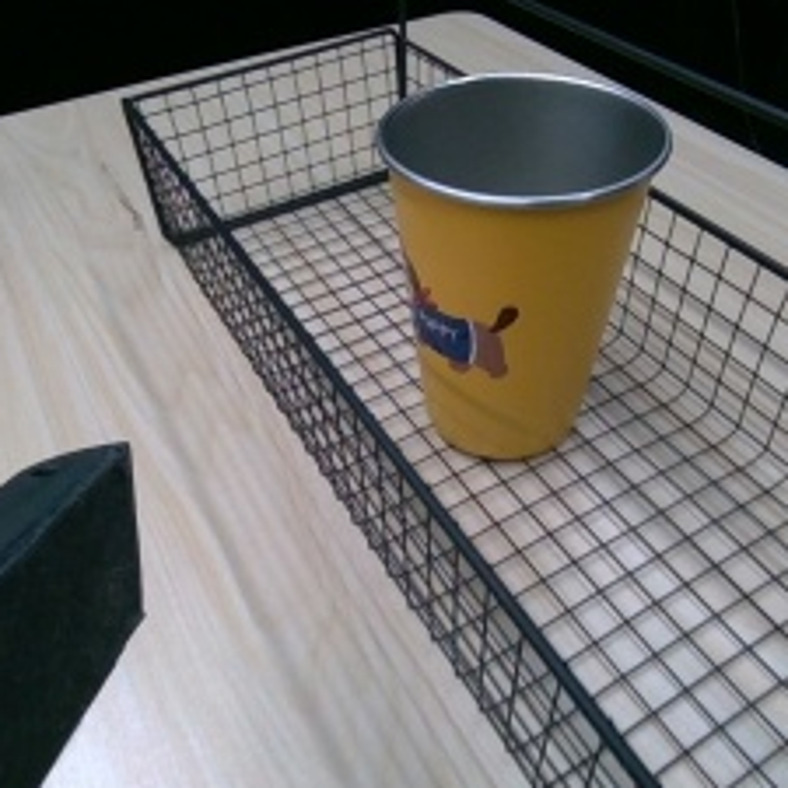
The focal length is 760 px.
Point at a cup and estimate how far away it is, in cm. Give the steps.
Position in the image: (527, 152)
Edge pixels: (429, 413), (545, 75)
Size in pixels = sqrt((545 - 429)**2 + (413 - 75)**2) = 357 px
Real size ~ 12.1 cm
Depth = focal length * real size / size in pixels = 760 * 12.1 / 357 = 25.8 cm
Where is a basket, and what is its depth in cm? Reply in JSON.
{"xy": [597, 565], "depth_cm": 25.2}
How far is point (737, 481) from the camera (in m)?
0.273
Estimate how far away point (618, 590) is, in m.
0.244
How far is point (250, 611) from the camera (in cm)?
24.6
